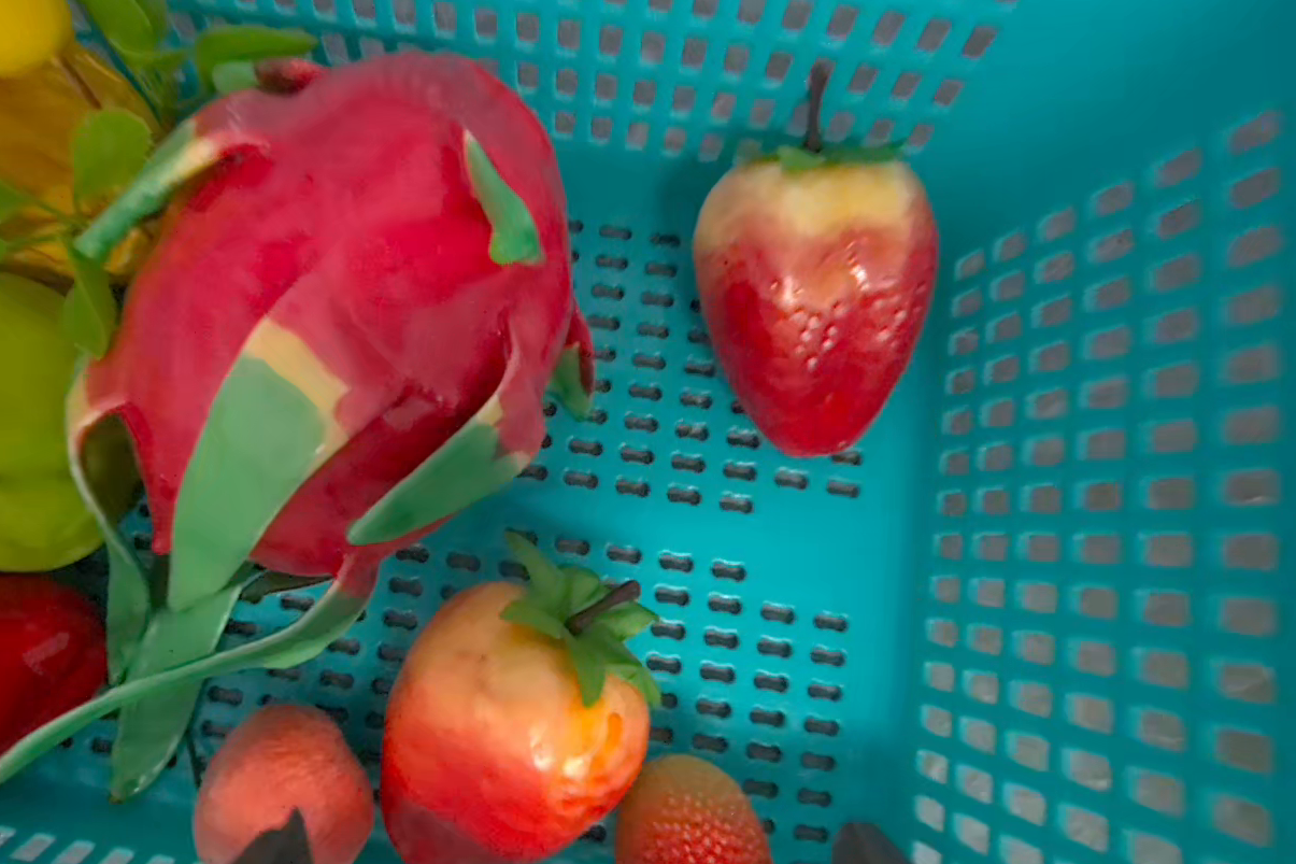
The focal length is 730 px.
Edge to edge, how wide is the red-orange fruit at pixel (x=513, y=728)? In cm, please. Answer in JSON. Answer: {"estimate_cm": 5.4}
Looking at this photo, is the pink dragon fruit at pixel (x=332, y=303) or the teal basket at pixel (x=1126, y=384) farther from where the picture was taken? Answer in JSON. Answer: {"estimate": "teal basket"}
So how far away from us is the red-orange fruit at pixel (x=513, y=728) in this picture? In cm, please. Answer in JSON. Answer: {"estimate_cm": 16.1}
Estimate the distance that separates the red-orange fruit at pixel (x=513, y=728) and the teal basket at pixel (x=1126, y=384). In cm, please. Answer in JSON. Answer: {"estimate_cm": 14.7}
